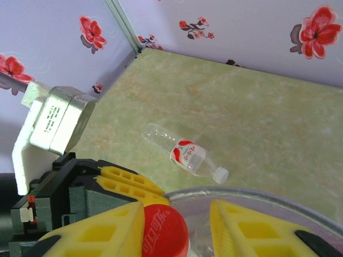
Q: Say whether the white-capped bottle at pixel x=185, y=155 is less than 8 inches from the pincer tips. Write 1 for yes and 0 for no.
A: 0
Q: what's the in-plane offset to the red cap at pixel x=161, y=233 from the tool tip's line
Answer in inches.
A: Left: 0.3 inches; down: 0.4 inches.
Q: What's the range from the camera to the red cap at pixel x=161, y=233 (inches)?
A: 3.7 inches.
